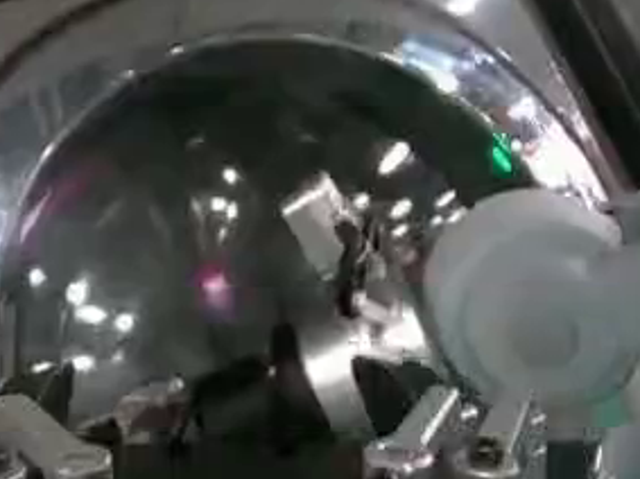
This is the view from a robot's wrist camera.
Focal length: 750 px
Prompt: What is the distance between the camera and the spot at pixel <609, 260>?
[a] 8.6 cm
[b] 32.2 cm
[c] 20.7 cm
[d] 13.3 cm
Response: b

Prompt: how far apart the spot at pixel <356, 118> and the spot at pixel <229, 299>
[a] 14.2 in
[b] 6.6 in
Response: b

